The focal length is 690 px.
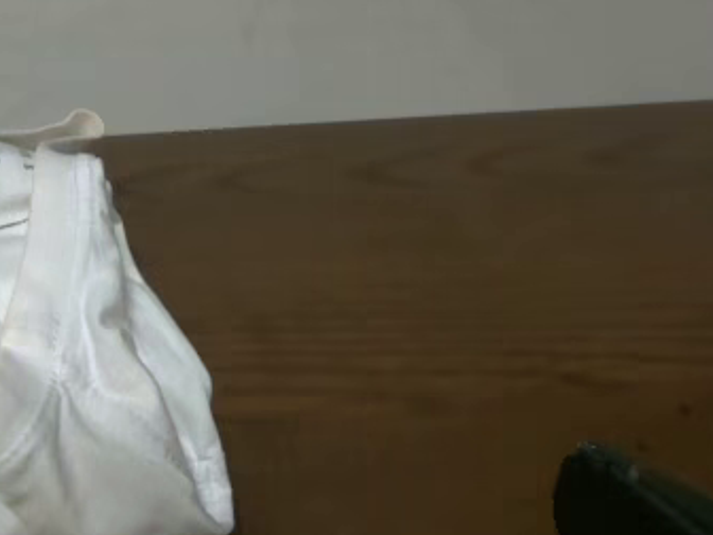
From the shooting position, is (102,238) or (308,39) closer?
(102,238)

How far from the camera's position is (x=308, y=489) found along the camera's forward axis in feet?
0.990

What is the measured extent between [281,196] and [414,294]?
14.6 centimetres

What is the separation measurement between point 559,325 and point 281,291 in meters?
0.158

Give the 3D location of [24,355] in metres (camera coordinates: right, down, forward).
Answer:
(-0.100, 0.027, 0.196)

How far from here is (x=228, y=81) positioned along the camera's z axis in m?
0.592

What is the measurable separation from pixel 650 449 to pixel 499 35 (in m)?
0.411

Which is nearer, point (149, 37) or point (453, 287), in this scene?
point (453, 287)

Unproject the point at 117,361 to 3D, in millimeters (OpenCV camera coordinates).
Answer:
(-75, 30, 210)

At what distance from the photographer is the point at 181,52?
56.6cm

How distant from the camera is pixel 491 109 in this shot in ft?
2.219

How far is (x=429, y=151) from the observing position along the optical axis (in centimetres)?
59.8

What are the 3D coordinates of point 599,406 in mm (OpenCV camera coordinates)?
(115, 67, 363)

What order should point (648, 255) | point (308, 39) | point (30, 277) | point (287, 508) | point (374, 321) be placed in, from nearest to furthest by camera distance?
point (30, 277) → point (287, 508) → point (374, 321) → point (648, 255) → point (308, 39)

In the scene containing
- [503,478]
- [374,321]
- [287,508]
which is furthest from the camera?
[374,321]

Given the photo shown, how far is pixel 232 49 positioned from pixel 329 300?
278 mm

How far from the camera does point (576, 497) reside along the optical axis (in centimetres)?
10.0

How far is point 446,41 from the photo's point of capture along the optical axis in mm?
625

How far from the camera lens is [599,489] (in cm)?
9.4

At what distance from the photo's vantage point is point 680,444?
1.139 ft

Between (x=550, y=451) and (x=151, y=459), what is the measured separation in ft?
0.651

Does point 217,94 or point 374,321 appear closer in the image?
point 374,321

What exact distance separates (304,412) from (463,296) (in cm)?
13.7
